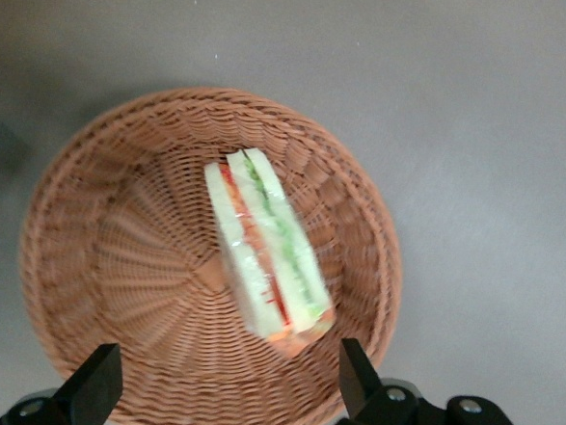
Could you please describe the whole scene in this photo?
A round, brown woven basket sits on a plain grey surface, seen from above. Inside it is a wedge-shaped sandwich with white bread and layers of red and green filling, apparently in clear wrapping. Two black gripper fingers reach in from the bottom edge of the photo.
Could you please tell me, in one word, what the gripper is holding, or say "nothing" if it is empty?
Nothing
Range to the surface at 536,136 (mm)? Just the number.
309
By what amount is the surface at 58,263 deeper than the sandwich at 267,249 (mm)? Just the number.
74
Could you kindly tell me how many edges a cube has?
Twelve edges
